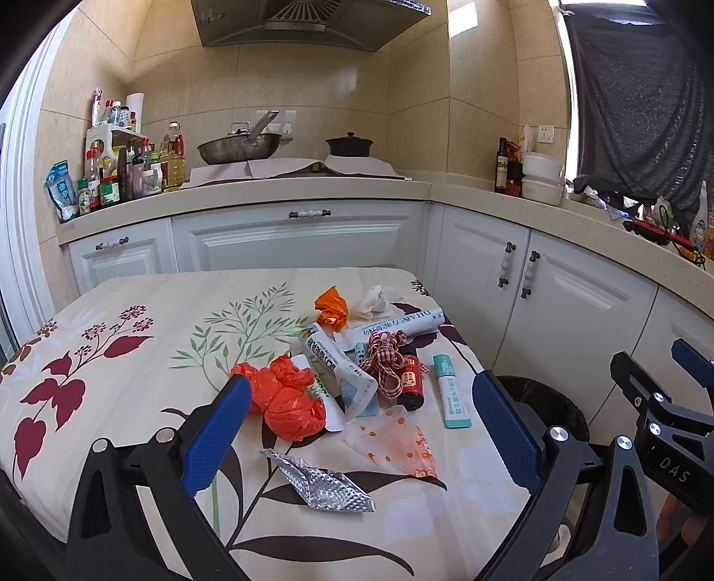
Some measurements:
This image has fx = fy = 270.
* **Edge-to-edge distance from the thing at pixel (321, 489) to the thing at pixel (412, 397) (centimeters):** 8.6 centimetres
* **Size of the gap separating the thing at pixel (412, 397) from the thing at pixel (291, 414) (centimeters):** 6.4 centimetres
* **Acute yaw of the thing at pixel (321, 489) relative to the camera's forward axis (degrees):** 70 deg
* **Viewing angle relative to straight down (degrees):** 66 deg
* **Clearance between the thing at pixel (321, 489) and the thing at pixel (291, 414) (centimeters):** 1.7 centimetres
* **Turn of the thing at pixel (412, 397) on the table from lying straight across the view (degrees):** 87 deg
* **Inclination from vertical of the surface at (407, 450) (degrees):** 86 deg
